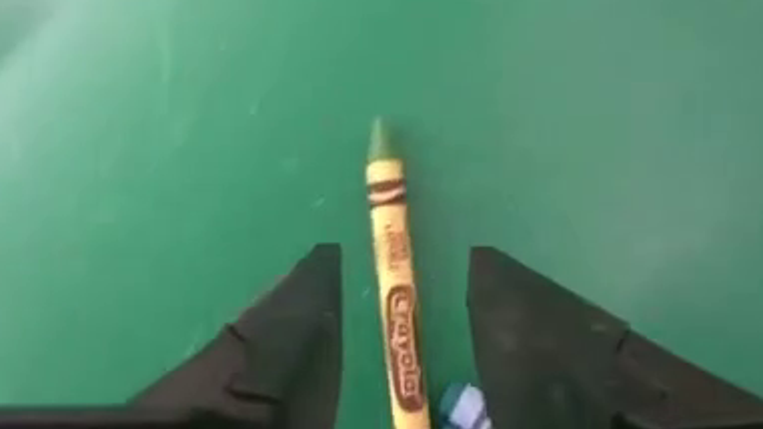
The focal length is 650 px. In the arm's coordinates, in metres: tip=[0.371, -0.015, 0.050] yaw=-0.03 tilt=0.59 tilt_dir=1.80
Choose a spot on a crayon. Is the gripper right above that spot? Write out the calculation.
Crayon: at (385, 173)
Spot straight below the gripper: (426, 284)
Offset right in the picture ≈ -0.010 m
Offset up in the picture ≈ 0.027 m
Picture right, in the arm's axes = (cos(yaw), sin(yaw)) = (cos(-0.03), sin(-0.03)) = (1.000, -0.030)
Picture up, in the arm's axes = (-sin(yaw), cos(yaw)) = (0.030, 1.000)
Move = offset right * picture right + offset up * picture up = -0.010 * (1.000, -0.030) + 0.027 * (0.030, 1.000) = (-0.009, 0.027) m
Target = tip + move = (0.371, -0.015) + (-0.009, 0.027) = (0.362, 0.012) m
Distance to move = sqrt((-0.009)^2 + 0.027^2) = 0.028 m
Lined up (within 0.02 m)? 0.028 >= 0.02, so no
